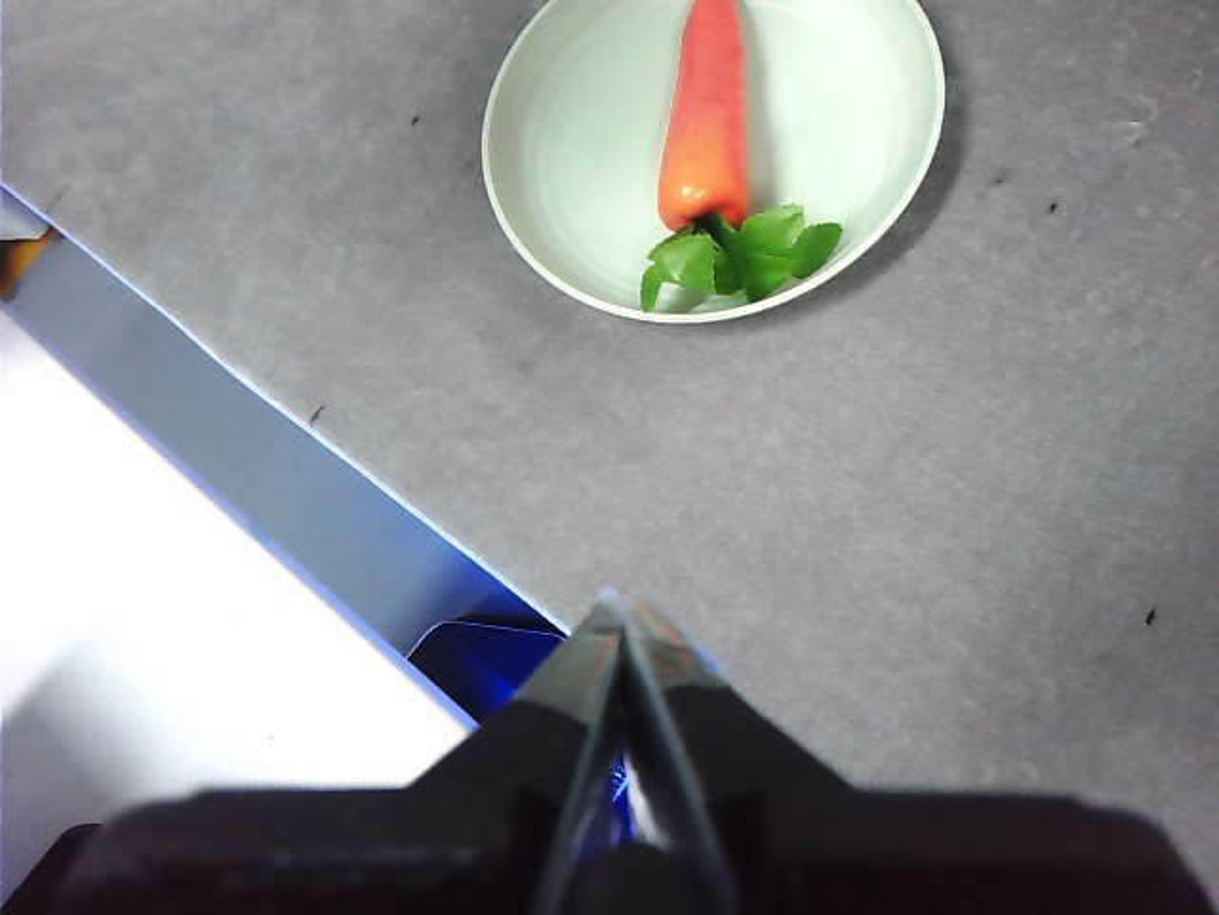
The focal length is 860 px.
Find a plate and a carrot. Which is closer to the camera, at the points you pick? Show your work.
Plate: pixel (844, 77), depth ≈ 38.8 cm
Carrot: pixel (705, 166), depth ≈ 34.9 cm
Comparison: 34.9 < 38.8
Answer: carrot
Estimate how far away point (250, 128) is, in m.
0.463
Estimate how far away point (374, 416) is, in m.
0.395
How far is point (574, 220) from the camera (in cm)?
40.3
